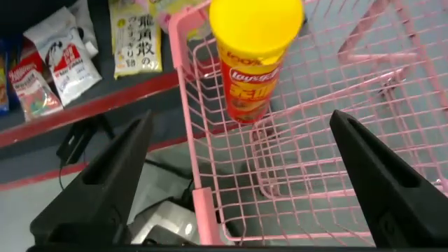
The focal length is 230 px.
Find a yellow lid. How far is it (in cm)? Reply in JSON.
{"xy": [255, 24], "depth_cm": 16.7}
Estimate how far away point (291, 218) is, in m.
0.934
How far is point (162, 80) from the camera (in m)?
0.567
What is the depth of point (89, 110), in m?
0.629
